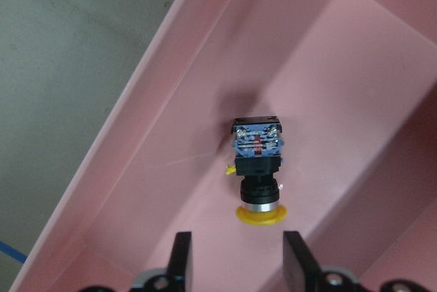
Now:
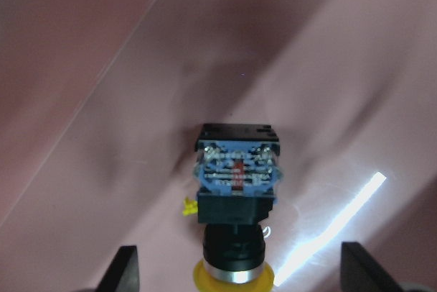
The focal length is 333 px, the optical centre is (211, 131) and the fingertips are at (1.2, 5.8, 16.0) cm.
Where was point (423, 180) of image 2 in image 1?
[381, 144]
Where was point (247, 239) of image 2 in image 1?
[266, 184]
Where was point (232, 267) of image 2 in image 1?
[259, 201]
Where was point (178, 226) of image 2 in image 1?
[223, 187]
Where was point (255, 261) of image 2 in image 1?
[273, 197]
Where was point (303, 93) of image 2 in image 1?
[294, 95]
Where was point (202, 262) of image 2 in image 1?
[241, 206]
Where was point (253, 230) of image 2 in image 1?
[270, 178]
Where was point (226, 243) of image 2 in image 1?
[254, 187]
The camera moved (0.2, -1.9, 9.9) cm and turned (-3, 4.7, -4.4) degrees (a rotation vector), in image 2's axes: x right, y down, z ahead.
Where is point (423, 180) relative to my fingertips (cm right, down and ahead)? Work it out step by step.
Match in image 1: (381, 144)
Lens distortion: small
Corrected for the turn = (381, 144) rotated by (3, -4.7, 4.4) degrees = (347, 138)
Disparity in x = 347 - 423 = -76 px
Pixels from centre = 347 - 211 = 136 px
Depth = (focal length * move right - pixels from centre * move ahead) / disparity = (333 * 0.2 - 136 * 9.9) / (-76) = (66.6 - 1346.4) / (-76) = -1279.8 / (-76) = 16.8 cm
Right of the camera = (x - centre x) * depth / focal length = (423 - 211) * 16.8 / 333 = 10.7 cm
Down from the camera = (y - centre y) * depth / focal length = (180 - 131) * 16.8 / 333 = 2.5 cm
From the fingertips = (right, down, depth) - fingertips = (10.7, 2.5, 16.8) - (1.2, 5.8, 16.0) = (9.5, -3.3, 0.8) cm
Would the fingertips close on that exact spot? no
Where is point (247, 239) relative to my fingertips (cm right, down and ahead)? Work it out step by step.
Match in image 1: (266, 184)
Lens distortion: small
Corrected for the turn = (266, 184) rotated by (3, -4.7, 4.4) degrees = (235, 169)
Disparity in y = 169 - 239 = -70 px
Pixels from centre = 169 - 131 = 38 px
Depth = (focal length * move down - pixels from centre * move ahead) / disparity = (333 * (-1.9) - 38 * 9.9) / (-70) = (-632.7 - 376.2) / (-70) = -1008.9 / (-70) = 14.4 cm
Right of the camera = (x - centre x) * depth / focal length = (247 - 211) * 14.4 / 333 = 1.6 cm
Down from the camera = (y - centre y) * depth / focal length = (239 - 131) * 14.4 / 333 = 4.7 cm
From the fingertips = (right, down, depth) - fingertips = (1.6, 4.7, 14.4) - (1.2, 5.8, 16.0) = (0.4, -1.1, -1.6) cm
Would the fingertips close on that exact spot? maybe
